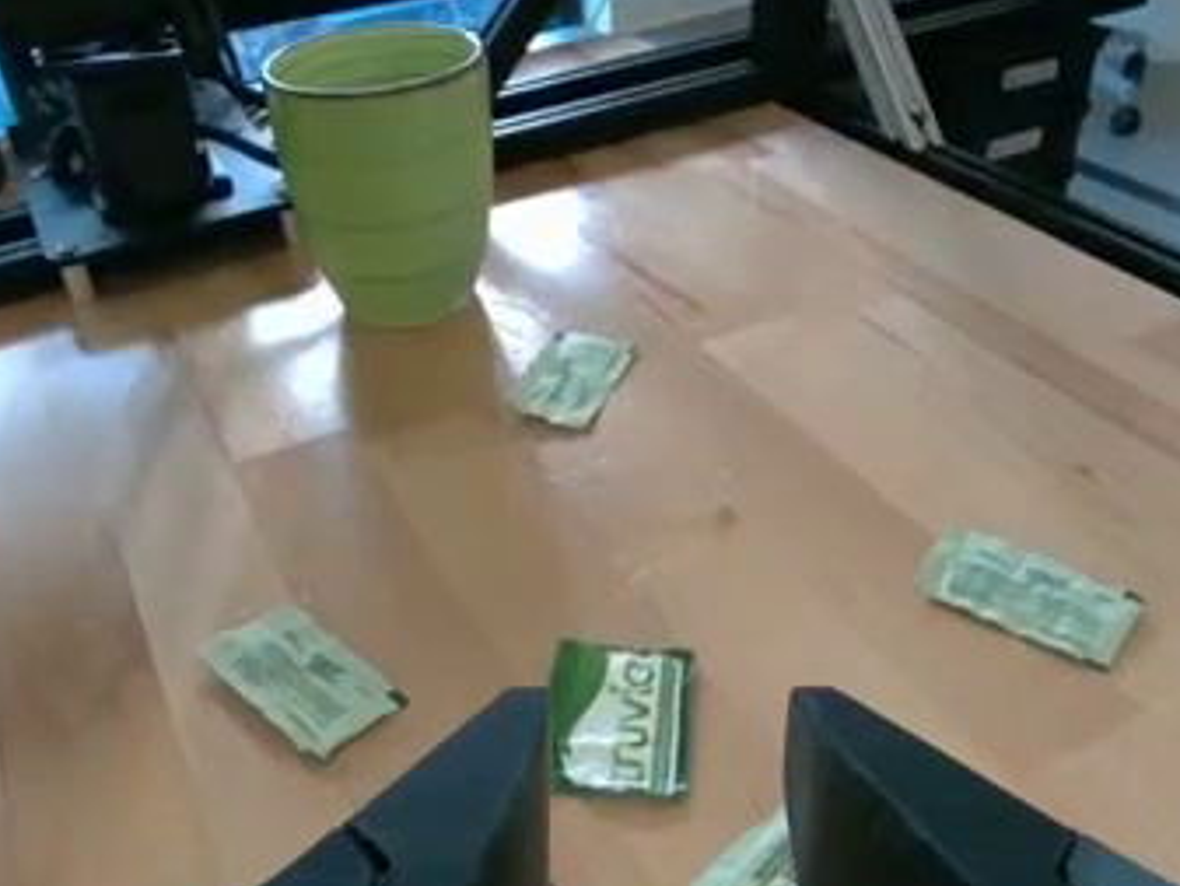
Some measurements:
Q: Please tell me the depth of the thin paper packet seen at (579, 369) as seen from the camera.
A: Maybe 45.6 centimetres.
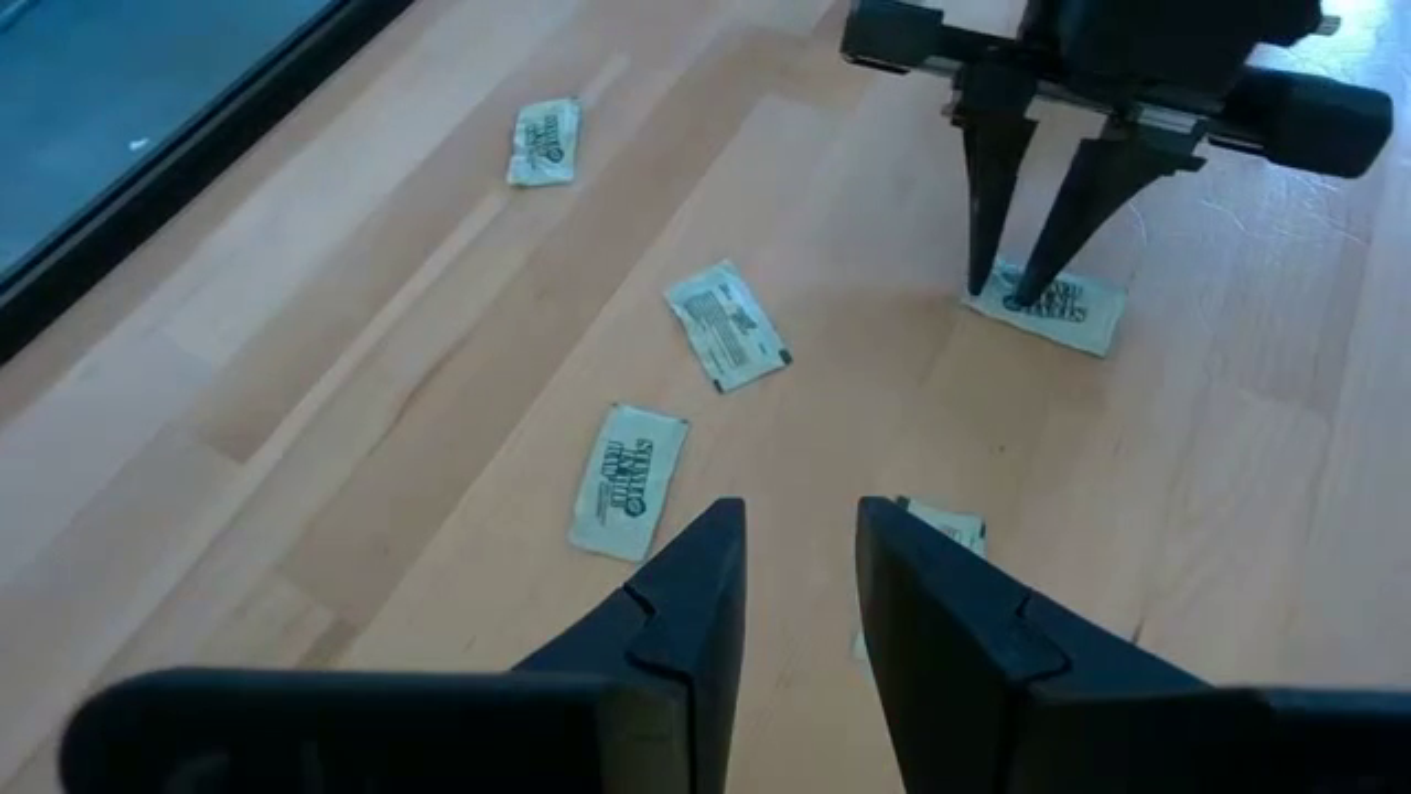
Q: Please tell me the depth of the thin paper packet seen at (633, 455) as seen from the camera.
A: Maybe 28.5 centimetres.
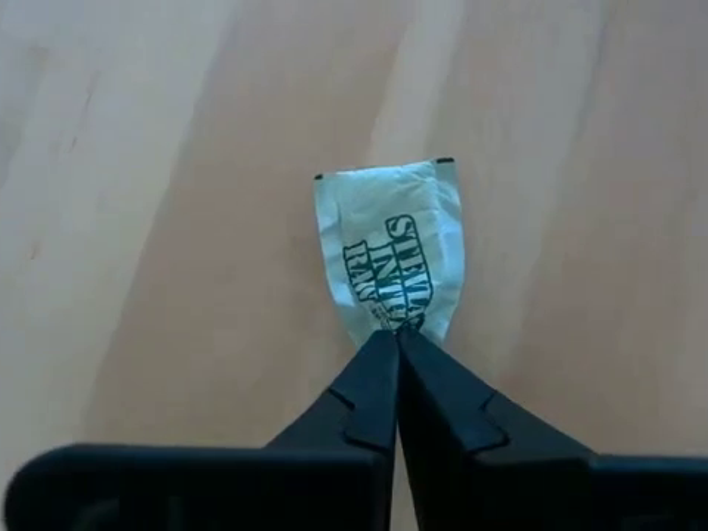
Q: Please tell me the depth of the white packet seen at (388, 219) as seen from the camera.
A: Maybe 10.2 centimetres.
